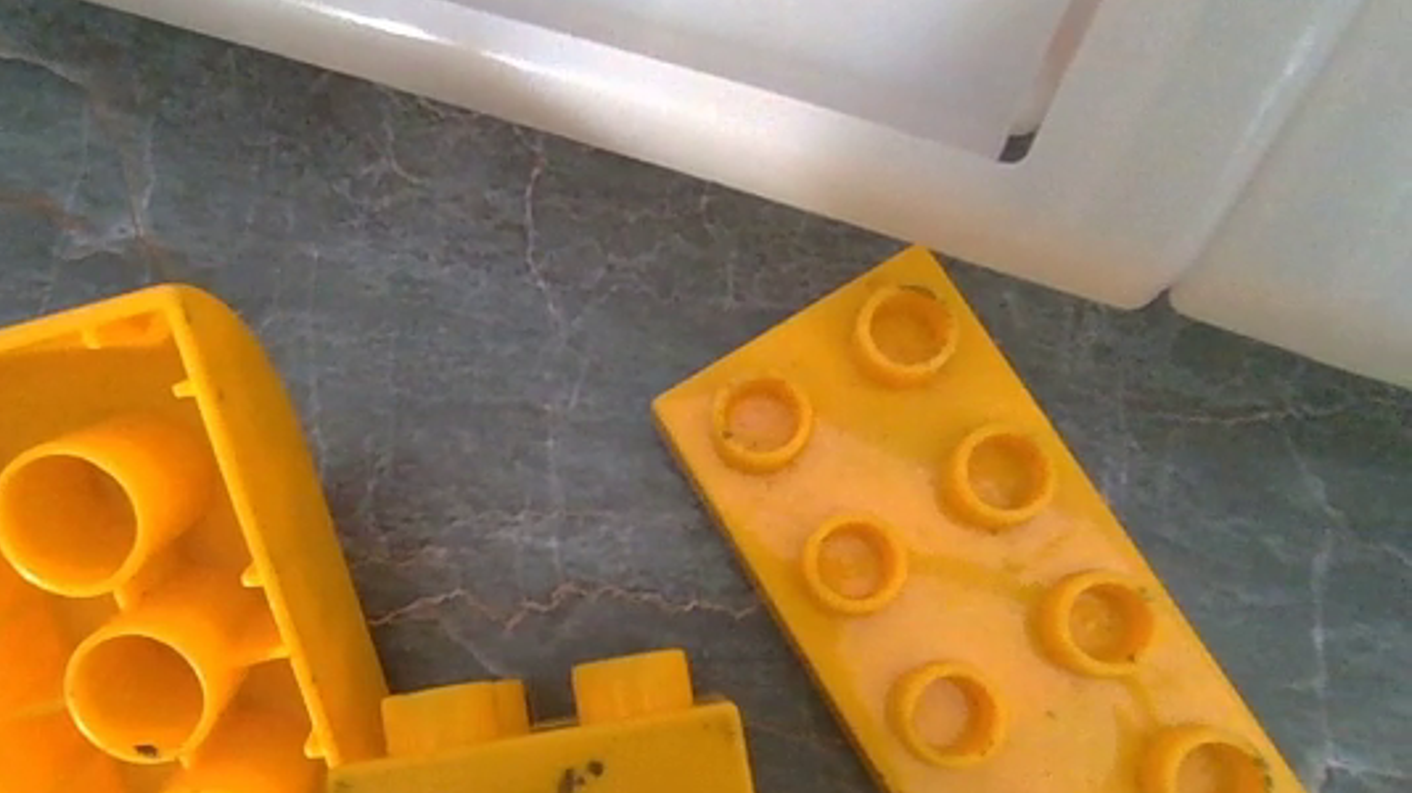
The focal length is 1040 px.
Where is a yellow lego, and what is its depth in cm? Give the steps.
Pixel: (1061, 741)
Edges: (836, 707), (1113, 518)
Apparent span = √((1113 - 836)² + (707 - 518)²) = 335 px
True span ≈ 3.1 cm
Distance = focal length × true span / apparent span = 1040 × 3.1 / 335 = 9.6 cm
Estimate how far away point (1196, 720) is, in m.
0.093
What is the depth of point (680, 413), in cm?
10.2
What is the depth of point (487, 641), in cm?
11.0
